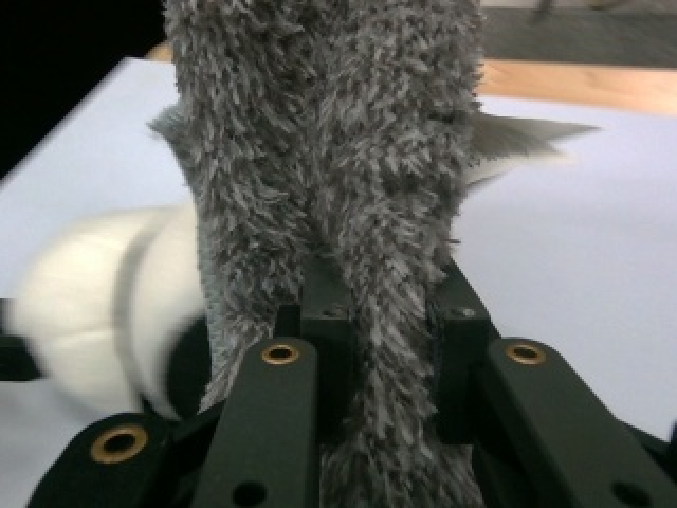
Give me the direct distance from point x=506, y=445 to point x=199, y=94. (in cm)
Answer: 8.3 cm
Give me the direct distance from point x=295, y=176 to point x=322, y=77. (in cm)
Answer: 2.1 cm
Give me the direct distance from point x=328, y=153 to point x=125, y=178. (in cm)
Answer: 40.5 cm
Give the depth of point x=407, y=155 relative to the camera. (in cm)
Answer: 8.5 cm
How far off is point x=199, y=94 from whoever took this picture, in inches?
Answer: 3.6 in
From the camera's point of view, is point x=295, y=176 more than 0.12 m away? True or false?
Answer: false
